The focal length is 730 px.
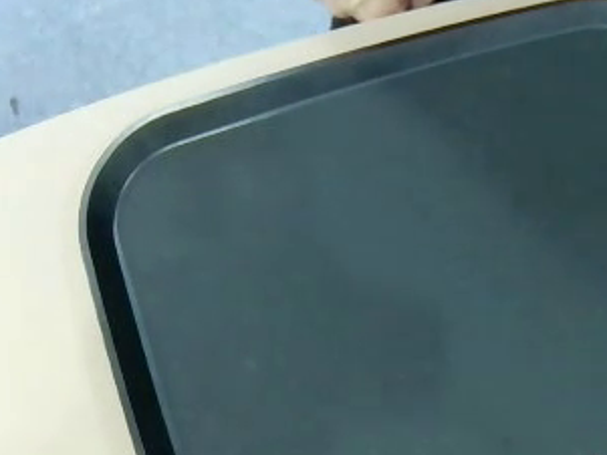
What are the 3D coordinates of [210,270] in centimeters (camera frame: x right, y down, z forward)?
(-4.3, 2.0, 33.8)

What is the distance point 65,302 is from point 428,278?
0.173m

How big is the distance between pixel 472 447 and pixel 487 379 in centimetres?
3.2

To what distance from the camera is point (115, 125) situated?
37.0cm

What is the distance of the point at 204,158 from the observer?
1.176ft

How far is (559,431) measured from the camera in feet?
0.996

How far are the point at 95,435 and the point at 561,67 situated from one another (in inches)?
11.84

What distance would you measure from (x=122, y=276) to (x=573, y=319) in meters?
0.213

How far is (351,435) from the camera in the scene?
30.8cm

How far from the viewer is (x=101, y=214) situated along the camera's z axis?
0.344 meters

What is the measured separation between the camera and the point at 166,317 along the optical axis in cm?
33.1

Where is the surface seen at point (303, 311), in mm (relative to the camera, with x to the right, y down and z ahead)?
(0, 38, 329)

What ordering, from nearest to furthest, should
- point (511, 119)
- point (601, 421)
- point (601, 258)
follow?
point (601, 421), point (601, 258), point (511, 119)

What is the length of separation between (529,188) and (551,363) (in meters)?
0.088

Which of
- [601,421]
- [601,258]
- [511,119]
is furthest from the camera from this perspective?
[511,119]

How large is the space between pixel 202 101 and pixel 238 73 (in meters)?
0.027

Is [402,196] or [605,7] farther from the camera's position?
[605,7]

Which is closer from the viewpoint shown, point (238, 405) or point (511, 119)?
point (238, 405)

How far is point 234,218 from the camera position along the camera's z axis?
1.137 ft

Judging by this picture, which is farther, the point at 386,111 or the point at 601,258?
the point at 386,111

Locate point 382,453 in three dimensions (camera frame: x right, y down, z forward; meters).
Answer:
(0.033, 0.098, 0.305)

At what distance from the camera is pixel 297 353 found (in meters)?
0.322

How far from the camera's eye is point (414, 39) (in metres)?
0.369
